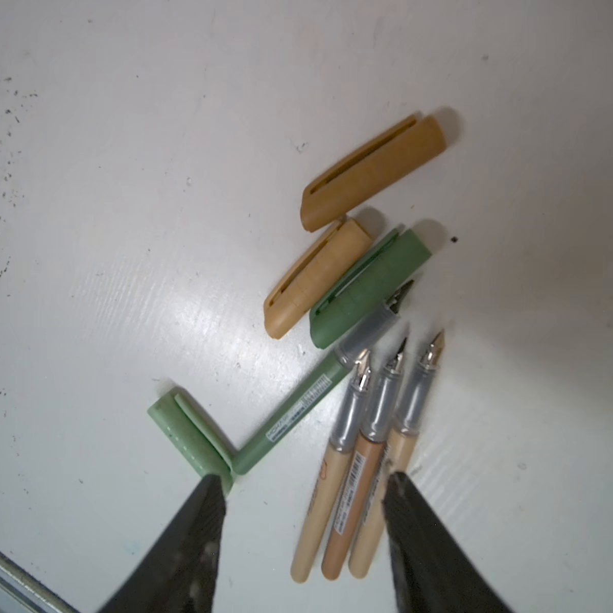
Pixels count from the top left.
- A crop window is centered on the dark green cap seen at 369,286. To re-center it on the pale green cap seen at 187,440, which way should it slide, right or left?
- Left
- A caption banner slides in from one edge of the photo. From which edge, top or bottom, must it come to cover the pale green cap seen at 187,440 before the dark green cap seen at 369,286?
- Bottom
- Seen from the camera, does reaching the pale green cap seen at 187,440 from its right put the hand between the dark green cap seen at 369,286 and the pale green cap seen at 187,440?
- Yes
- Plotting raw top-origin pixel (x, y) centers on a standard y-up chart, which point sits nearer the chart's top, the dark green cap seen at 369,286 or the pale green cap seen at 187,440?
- The pale green cap
